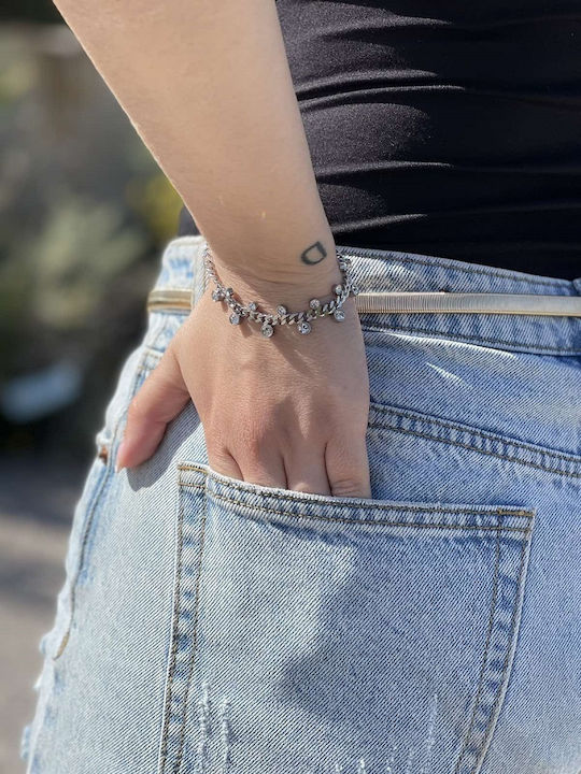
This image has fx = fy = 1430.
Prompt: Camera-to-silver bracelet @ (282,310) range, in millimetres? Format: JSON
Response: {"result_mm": 597}

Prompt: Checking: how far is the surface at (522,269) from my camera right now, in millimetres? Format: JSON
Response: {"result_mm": 634}

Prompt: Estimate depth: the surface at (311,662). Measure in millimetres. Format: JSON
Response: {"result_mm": 586}

